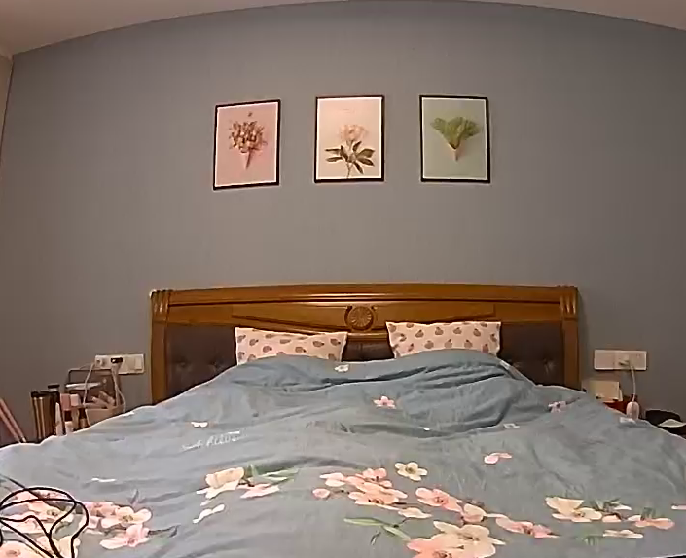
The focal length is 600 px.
Measure the spot at pixel (381, 530) to the spot at pixel (398, 440), straight line.
1) 1.55 metres 2) 2.41 metres 3) 0.64 metres 4) 0.99 metres
3
Report the point-to-point distance between the spot at pixel (323, 278) and the spot at pixel (143, 117).
1) 1.17 metres 2) 10.78 metres 3) 5.14 metres 4) 2.46 metres
1
What is the distance between the camera and the spot at pixel (143, 117)?
1) 2.67 metres 2) 4.70 metres
1
What's the straight distance from the spot at pixel (422, 221) over to the spot at pixel (570, 45)?
1) 0.11 metres 2) 0.53 metres 3) 0.24 metres 4) 1.14 metres
4
From where this photo was taken, how far away is the spot at pixel (570, 45)?
1) 2.55 metres 2) 1.26 metres
1
the spot at pixel (381, 530) or the spot at pixel (180, 23) nearer to camera
1) the spot at pixel (381, 530) 2) the spot at pixel (180, 23)
1
For this photo, is the spot at pixel (422, 221) or the spot at pixel (398, 440) closer to the camera?
1) the spot at pixel (398, 440) 2) the spot at pixel (422, 221)
1
Camera distance of the spot at pixel (323, 278)?
1) 2.54 metres 2) 5.21 metres
1
